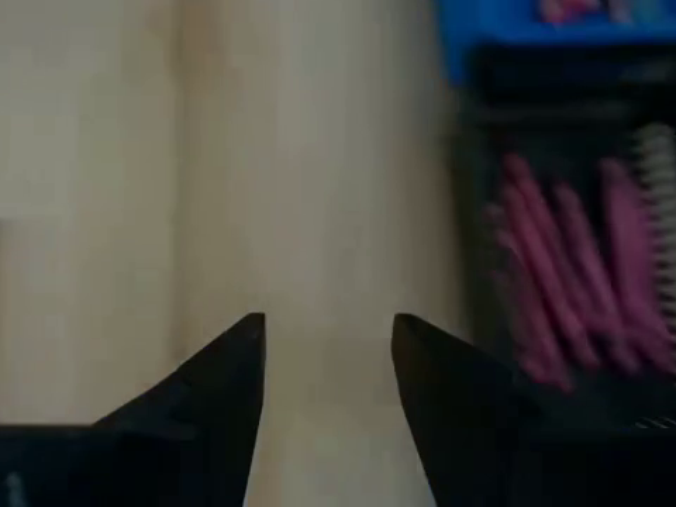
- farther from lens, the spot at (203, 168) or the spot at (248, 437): The spot at (203, 168)
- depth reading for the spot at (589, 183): 22 cm
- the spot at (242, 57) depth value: 20 cm
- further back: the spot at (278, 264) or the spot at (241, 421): The spot at (278, 264)
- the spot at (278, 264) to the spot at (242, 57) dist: 10 cm
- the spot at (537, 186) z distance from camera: 21 cm
